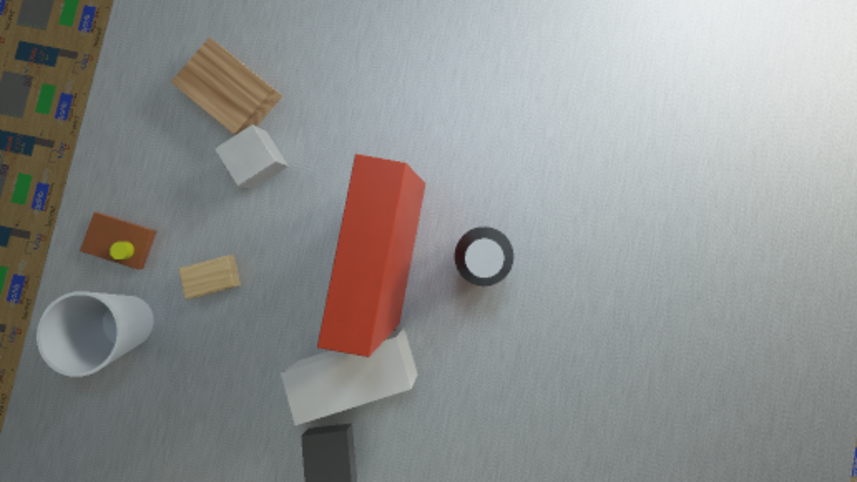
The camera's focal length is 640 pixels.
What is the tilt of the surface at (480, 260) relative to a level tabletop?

0 degrees

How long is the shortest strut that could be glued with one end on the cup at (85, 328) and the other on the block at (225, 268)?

40 millimetres

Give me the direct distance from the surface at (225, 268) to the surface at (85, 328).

141 millimetres

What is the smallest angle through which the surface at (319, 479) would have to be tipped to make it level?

0 degrees

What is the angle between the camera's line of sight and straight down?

5 degrees

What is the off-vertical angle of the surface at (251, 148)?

90 degrees

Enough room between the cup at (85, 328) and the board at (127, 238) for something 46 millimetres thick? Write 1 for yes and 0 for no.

0

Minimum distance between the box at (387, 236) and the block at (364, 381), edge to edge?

5 millimetres

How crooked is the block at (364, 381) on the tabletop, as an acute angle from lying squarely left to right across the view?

17 degrees

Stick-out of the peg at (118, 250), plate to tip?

12 millimetres

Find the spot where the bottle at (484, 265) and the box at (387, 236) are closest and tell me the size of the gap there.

45 millimetres

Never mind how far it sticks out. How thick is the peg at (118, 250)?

17 millimetres

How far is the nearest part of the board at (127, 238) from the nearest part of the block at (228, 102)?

128 millimetres

